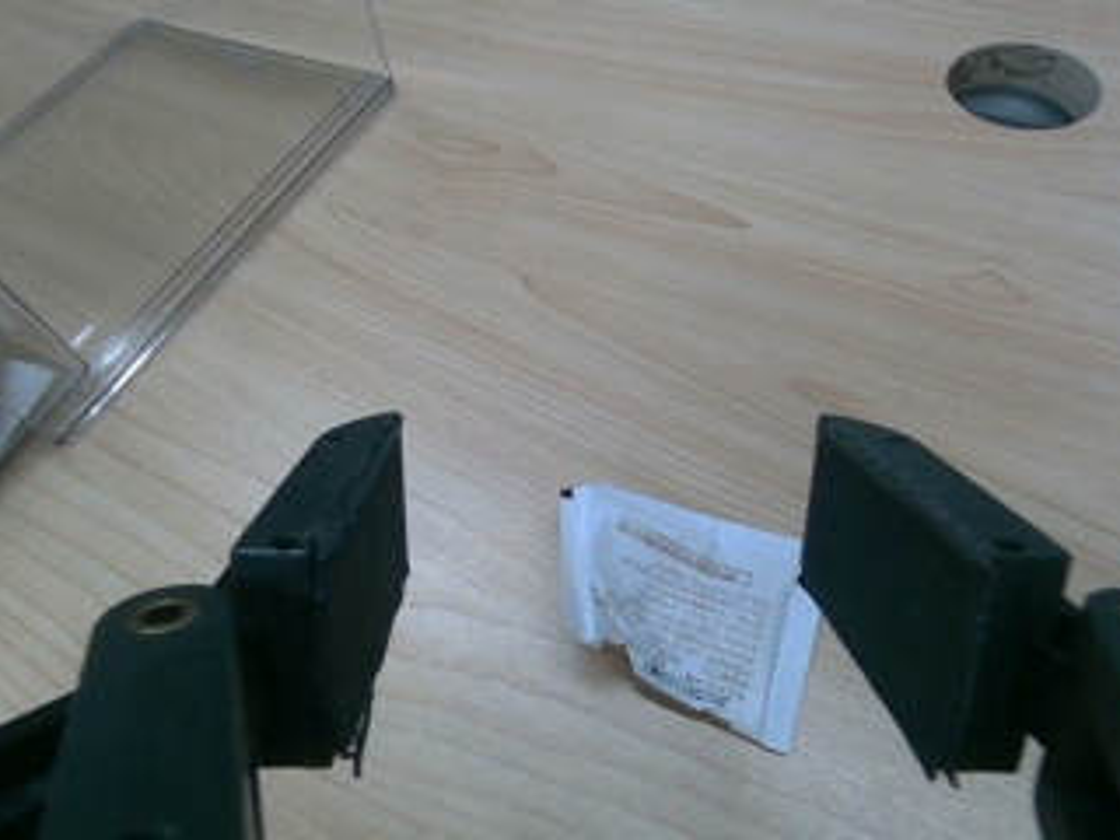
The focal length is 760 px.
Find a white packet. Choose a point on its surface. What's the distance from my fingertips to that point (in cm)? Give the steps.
Where the fingertips would meet: pixel (600, 478), depth ≈ 11.2 cm
White packet: pixel (684, 593), depth ≈ 18.0 cm
Forward = object depth - fingertip depth = 18.0 - 11.2 = 6.8 cm
Right of the fingertips ≈ 2.5 cm
Down from the fingertips ≈ 3.2 cm
Straight-line distance = √(forward² + right² + down²) = √(6.8² + 2.5² + 3.2²) = 7.9 cm
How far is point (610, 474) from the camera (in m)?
0.21
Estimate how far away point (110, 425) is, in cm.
23.5
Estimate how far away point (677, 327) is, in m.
0.23
